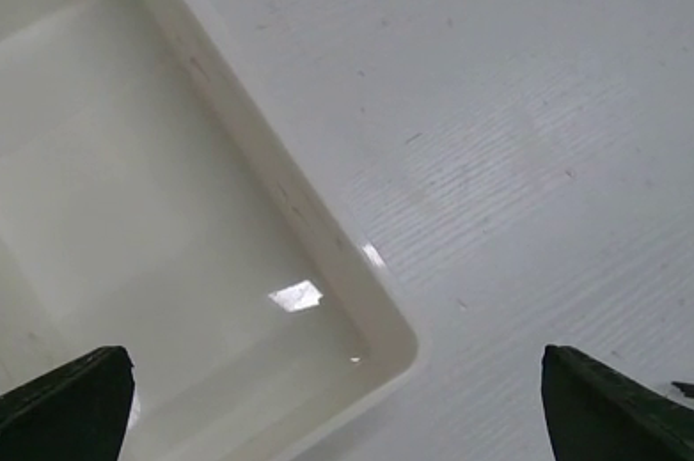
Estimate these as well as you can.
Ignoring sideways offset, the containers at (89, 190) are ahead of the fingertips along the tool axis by 170 millimetres.
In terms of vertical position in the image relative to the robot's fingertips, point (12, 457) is further down.
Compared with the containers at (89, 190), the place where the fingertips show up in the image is lower.
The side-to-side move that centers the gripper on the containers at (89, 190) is 126 millimetres left.
